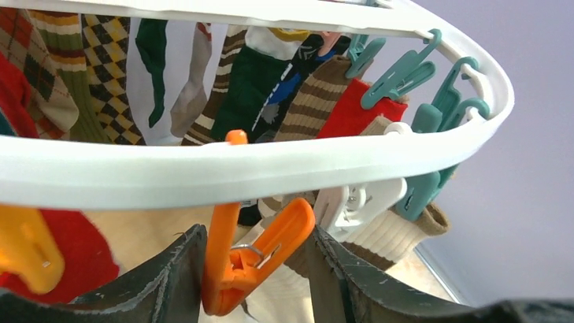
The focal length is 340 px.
Q: If the photo is flipped horizontally, on which side of the orange clip @ [239, 277] would the dark red sock @ [349, 120] appear: left or right?
A: Left
Q: To make the teal clip @ [409, 68] bump the orange clip @ [239, 277] by a sideways shove, should the shove go rightward or leftward, as the camera sees it?
A: Leftward
Q: If the camera's view of one object were obstructed by the other after lining them up, which would be doing the obstructing, the orange clip @ [239, 277] or the teal clip @ [409, 68]?
A: The orange clip
Q: Would a small pan to the left move the teal clip @ [409, 68] closer to the edge of the picture?
A: Yes
Q: In a re-render with exponential distance fog, which would show stronger contrast, the orange clip @ [239, 277] or the teal clip @ [409, 68]?
A: The orange clip
